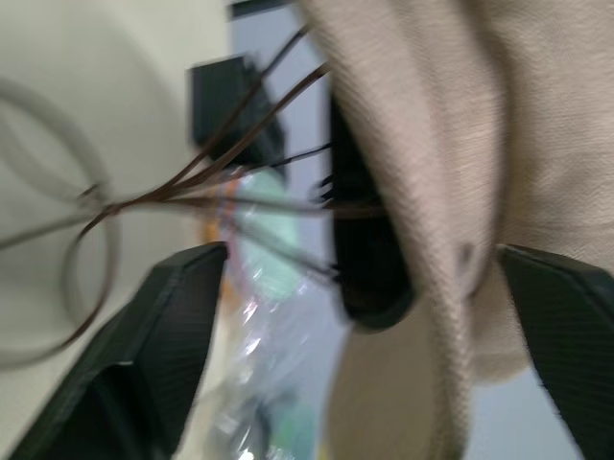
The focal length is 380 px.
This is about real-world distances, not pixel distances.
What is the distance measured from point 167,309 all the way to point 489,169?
0.08 metres

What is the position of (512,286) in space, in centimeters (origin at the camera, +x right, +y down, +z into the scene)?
(5.0, 1.4, 9.0)

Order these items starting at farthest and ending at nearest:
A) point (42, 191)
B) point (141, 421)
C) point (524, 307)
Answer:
point (42, 191), point (524, 307), point (141, 421)

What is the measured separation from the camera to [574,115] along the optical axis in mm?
95

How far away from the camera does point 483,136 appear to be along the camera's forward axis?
0.314 ft

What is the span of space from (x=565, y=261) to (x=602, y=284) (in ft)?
0.04

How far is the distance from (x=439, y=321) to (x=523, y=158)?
0.05 metres

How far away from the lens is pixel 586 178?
0.308ft

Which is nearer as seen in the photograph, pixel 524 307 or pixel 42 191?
pixel 524 307

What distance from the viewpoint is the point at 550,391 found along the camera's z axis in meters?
0.08

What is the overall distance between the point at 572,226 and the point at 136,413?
107mm

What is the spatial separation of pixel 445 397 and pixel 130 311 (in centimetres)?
6.4

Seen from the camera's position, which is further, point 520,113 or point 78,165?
point 78,165

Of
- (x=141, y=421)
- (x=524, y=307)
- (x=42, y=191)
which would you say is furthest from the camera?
(x=42, y=191)

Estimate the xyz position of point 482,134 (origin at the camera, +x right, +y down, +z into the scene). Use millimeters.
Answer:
(46, -24, 96)

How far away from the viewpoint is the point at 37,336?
0.23 meters

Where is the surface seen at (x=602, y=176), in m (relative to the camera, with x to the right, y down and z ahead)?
(0.075, -0.013, 0.093)

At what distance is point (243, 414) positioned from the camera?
41.7 centimetres

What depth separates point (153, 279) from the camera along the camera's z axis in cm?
7.3

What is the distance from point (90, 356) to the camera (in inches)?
2.33

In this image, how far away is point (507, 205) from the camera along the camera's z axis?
0.10 m

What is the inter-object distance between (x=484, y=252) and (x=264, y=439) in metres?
0.40

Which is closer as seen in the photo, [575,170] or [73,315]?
[575,170]
